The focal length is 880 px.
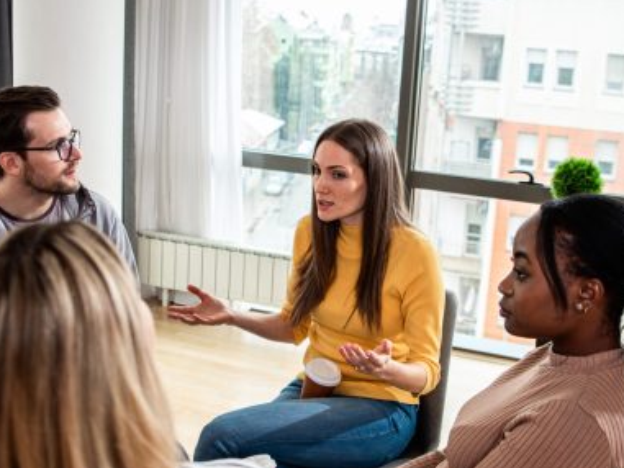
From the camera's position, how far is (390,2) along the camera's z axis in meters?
4.41

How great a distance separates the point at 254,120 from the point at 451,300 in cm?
273

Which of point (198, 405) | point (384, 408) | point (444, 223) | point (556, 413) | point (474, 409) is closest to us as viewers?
point (556, 413)

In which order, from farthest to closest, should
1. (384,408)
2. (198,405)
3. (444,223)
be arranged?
(444,223), (198,405), (384,408)

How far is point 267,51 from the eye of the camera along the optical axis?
15.5 feet

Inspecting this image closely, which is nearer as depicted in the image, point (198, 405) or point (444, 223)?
point (198, 405)

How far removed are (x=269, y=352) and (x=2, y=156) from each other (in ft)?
7.13

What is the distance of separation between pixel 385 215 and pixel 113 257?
1.42 meters

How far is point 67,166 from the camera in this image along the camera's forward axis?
2.57 meters

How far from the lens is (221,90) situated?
4.65 m

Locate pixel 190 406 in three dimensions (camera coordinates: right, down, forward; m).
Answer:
(-0.51, 0.73, 3.75)

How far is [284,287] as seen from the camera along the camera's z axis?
4.63 meters

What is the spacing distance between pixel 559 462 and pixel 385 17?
10.9 feet

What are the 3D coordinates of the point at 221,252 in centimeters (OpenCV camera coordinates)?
(-48, 10, 471)

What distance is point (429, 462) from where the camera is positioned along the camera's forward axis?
1950 millimetres

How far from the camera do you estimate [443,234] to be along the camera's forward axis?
456 centimetres

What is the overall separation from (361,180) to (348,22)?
2350mm

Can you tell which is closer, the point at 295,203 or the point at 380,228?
the point at 380,228

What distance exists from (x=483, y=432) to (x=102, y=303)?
3.09ft

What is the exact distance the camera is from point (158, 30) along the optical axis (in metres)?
4.69

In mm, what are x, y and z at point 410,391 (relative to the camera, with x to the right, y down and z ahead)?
(248, 398, 2219)

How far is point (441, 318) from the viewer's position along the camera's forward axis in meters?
2.29
